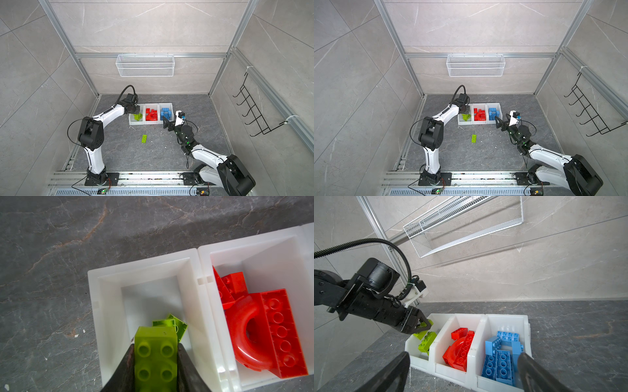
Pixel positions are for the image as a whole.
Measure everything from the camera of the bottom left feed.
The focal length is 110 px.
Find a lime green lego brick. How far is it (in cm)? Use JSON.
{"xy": [156, 364], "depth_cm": 7.6}
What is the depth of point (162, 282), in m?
0.190
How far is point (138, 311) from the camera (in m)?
0.186
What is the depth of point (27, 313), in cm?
18.9
